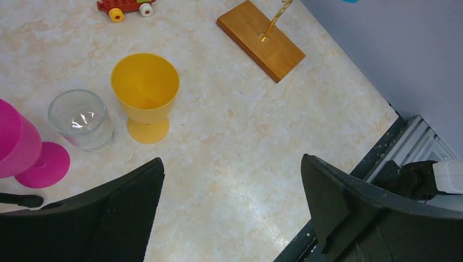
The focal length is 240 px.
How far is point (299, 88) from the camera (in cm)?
59.4
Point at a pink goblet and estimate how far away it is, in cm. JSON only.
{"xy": [34, 160], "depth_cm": 28.5}
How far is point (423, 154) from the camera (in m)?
0.65
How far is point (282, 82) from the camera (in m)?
0.58
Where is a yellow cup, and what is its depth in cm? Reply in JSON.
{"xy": [145, 80], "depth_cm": 35.0}
